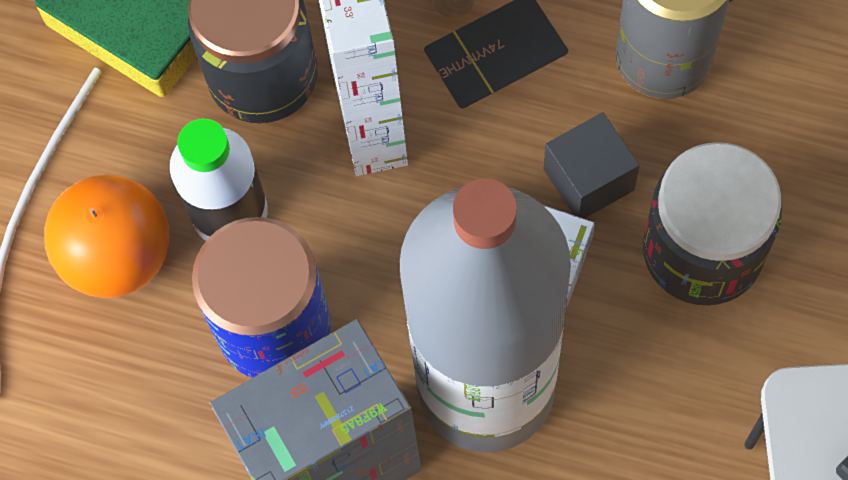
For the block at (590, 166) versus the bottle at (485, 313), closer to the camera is the bottle.
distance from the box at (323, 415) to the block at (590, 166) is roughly 272 mm
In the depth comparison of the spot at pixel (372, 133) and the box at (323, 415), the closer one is the box at (323, 415).
